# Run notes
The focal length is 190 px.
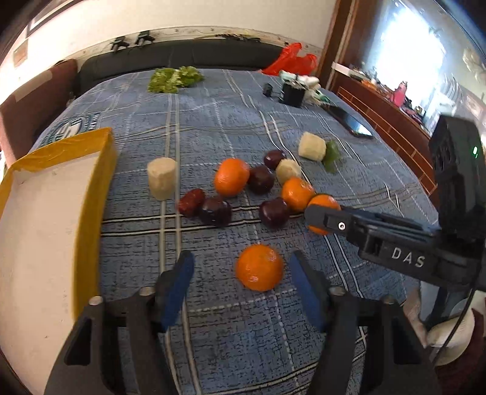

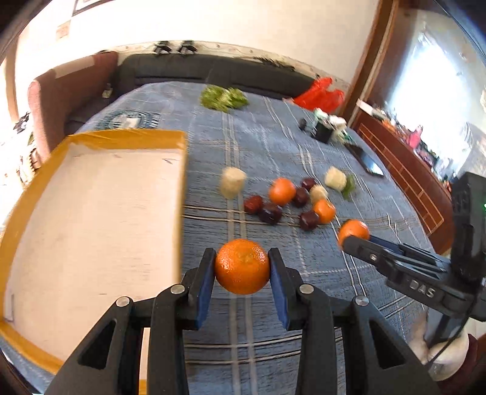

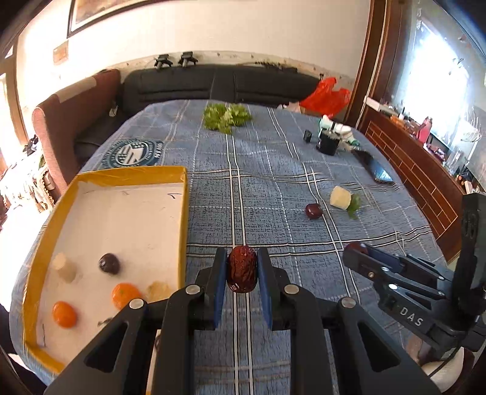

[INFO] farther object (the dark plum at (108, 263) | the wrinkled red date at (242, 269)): dark plum
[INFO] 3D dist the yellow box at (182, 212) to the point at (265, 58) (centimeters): 166.3
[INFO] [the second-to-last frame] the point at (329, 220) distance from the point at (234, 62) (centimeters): 145.8
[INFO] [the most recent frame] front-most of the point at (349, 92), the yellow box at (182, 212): yellow box at (182, 212)
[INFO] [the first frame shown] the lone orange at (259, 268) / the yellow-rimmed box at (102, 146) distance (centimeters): 19.6
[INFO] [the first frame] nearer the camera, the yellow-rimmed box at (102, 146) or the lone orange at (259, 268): lone orange
